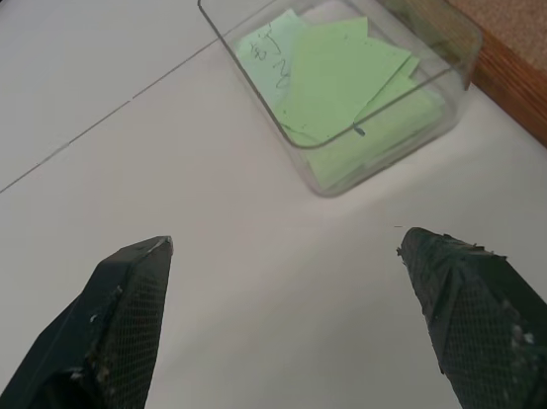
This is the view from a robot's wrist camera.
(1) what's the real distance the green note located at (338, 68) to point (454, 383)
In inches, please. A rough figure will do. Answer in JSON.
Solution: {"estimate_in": 7}
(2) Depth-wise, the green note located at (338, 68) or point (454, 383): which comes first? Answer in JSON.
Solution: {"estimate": "point (454, 383)"}
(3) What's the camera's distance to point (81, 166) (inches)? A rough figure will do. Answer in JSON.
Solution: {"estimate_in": 11}
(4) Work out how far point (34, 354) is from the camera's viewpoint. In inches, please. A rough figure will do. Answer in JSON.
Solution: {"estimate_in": 2}
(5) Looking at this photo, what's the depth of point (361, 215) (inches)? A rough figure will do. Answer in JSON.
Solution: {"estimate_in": 8}
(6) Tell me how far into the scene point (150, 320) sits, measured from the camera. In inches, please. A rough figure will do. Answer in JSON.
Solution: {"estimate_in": 3}
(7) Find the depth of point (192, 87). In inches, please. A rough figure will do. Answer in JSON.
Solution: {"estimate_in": 11}
